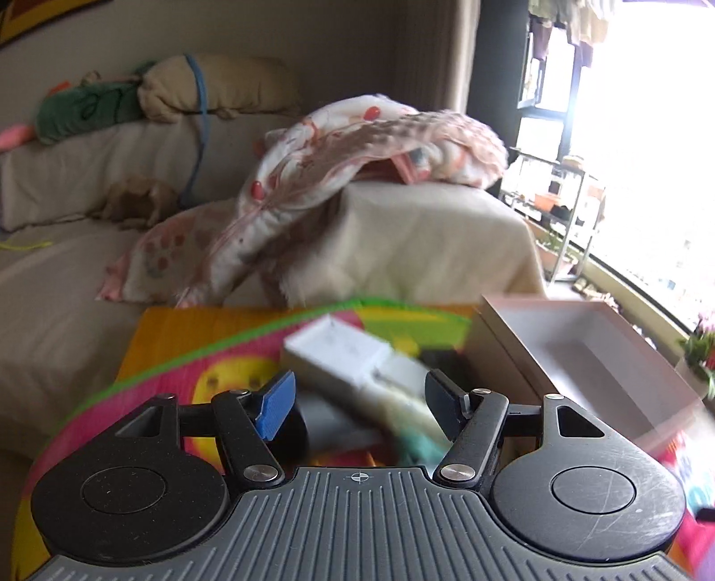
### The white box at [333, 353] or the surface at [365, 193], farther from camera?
surface at [365, 193]

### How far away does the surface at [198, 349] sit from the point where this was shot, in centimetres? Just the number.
28.1

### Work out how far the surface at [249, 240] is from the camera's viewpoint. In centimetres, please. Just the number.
36.4

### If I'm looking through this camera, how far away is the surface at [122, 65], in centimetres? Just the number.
66.6

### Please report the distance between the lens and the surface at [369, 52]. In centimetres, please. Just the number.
84.4

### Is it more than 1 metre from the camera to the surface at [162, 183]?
nope

